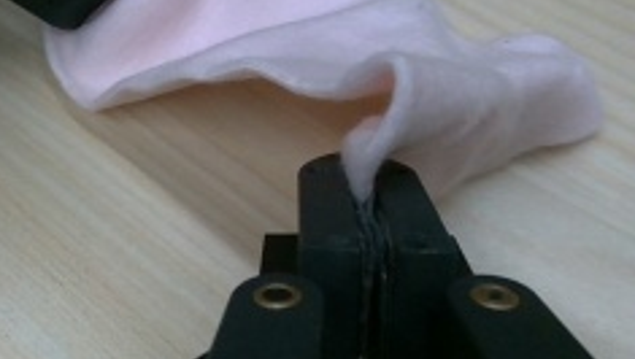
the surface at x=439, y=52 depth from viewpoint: 5.5 in
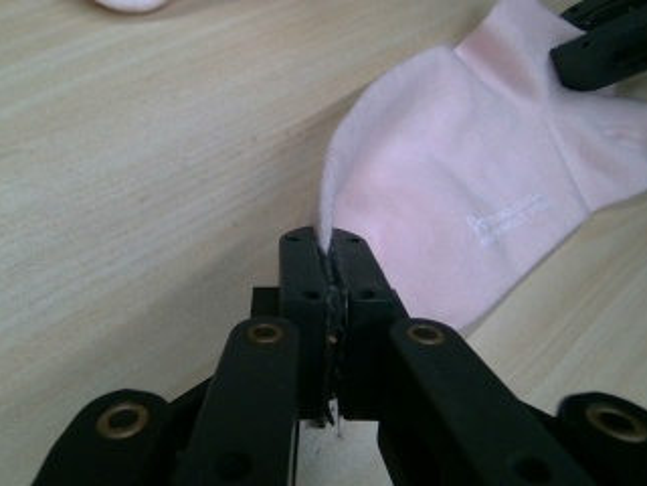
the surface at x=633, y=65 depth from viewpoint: 6.9 in
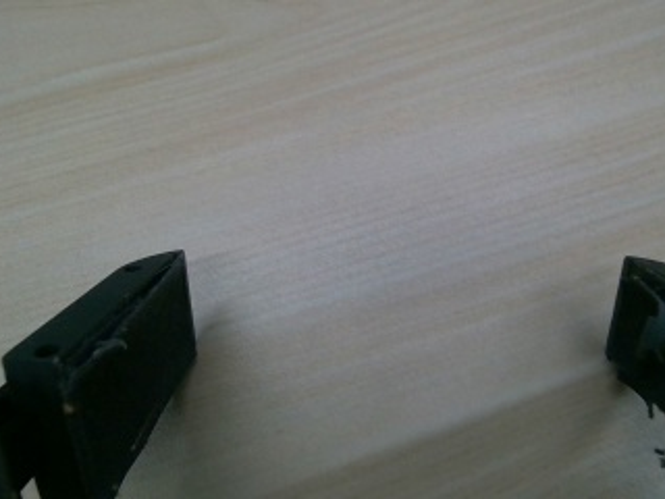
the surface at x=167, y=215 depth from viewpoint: 4.9 in
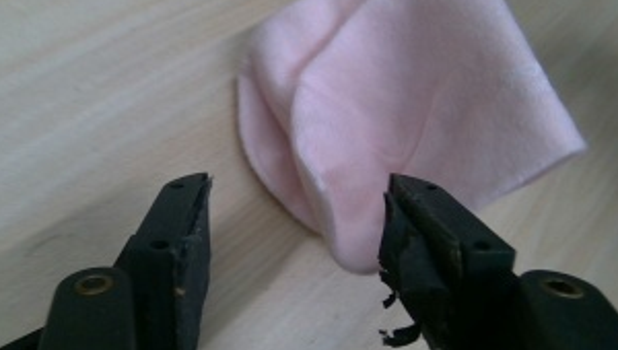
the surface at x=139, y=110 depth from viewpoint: 5.1 in
